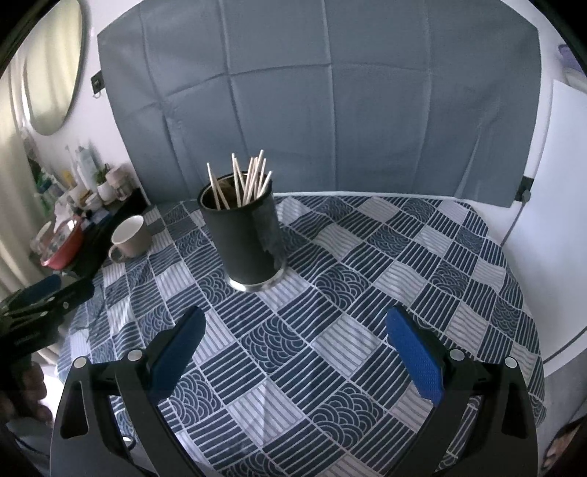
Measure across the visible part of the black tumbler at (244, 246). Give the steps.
Physical size ~ 19.5 cm
Edge pixels: (231, 174), (253, 291)
Apparent size = sqrt((253 - 231)**2 + (291 - 174)**2) = 119 px
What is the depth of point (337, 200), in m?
0.531
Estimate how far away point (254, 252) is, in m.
0.323
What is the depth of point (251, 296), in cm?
36.7
